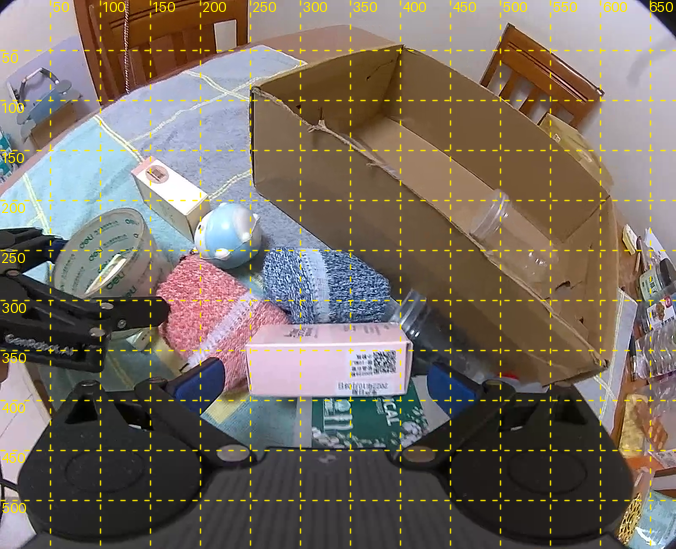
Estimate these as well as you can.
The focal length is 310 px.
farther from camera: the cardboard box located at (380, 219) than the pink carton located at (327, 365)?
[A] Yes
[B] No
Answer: [A]
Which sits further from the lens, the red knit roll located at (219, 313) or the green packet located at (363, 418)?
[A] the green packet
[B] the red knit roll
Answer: [B]
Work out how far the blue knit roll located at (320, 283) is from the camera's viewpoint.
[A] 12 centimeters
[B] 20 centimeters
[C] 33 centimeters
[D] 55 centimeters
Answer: [B]
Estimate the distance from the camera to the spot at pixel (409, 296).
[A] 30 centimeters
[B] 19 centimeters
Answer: [B]
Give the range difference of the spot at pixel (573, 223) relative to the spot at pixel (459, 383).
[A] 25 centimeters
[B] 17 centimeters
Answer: [B]
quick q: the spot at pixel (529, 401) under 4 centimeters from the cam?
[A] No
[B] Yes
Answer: [A]
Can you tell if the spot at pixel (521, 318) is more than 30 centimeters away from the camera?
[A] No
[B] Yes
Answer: [A]
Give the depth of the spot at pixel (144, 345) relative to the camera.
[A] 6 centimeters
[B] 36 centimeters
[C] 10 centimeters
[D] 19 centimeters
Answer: [D]
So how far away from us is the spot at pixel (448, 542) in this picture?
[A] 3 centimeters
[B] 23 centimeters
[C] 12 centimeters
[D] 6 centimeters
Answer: [A]
